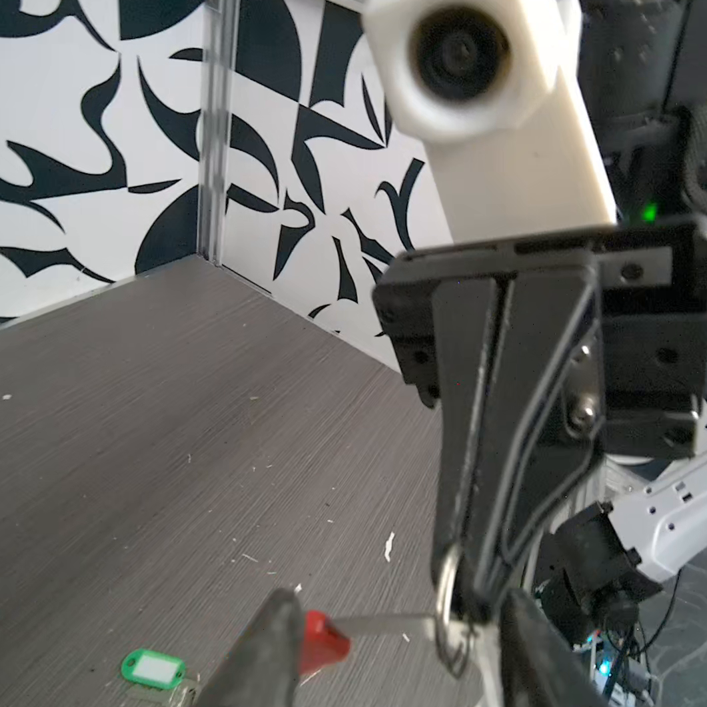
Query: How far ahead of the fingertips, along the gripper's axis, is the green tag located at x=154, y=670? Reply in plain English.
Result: Along where the gripper points, the separation between its tips and the green tag located at x=154, y=670 is 156 mm.
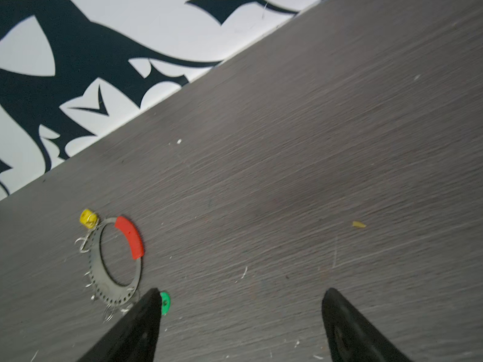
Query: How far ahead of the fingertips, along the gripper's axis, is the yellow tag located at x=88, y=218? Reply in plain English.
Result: Along where the gripper points, the separation between its tips and the yellow tag located at x=88, y=218 is 219 mm.
